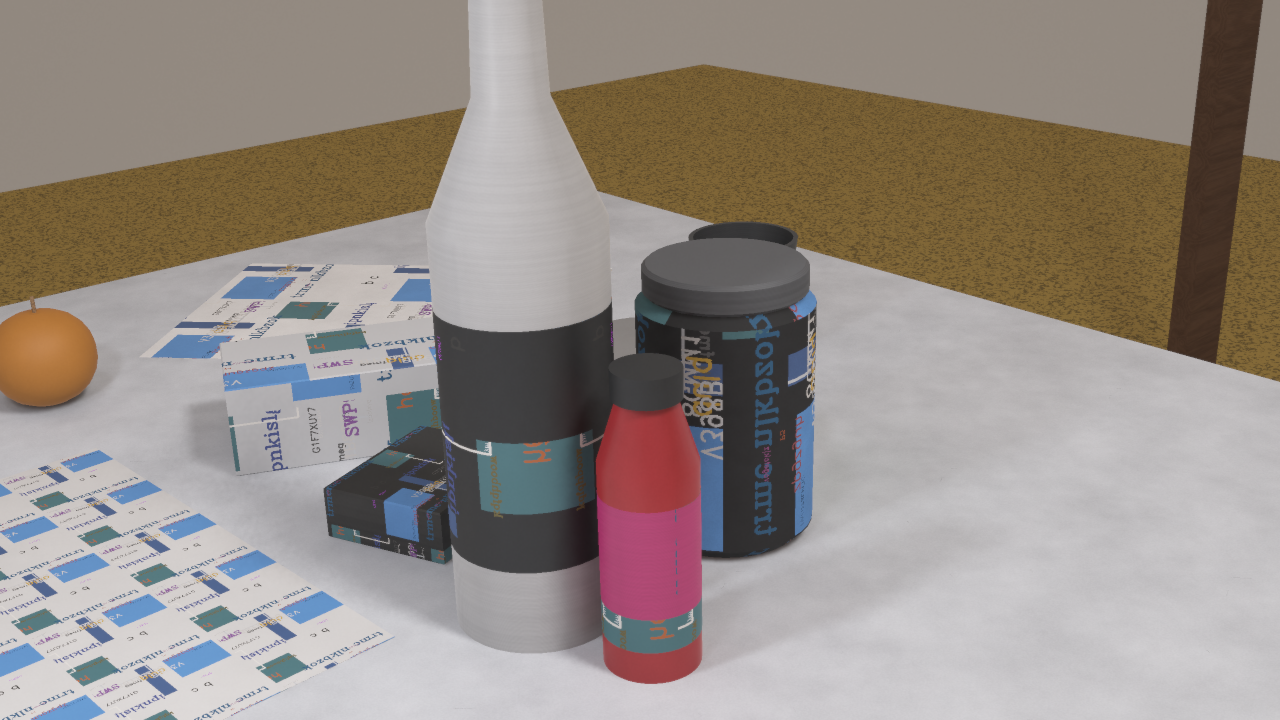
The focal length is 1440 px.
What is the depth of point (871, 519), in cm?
74.0
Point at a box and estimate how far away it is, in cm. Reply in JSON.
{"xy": [328, 393], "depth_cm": 80.4}
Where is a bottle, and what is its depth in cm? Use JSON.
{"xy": [649, 524], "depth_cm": 58.0}
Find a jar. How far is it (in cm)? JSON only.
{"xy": [740, 381], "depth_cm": 66.6}
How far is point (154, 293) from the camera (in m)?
1.111
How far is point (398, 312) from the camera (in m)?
1.056
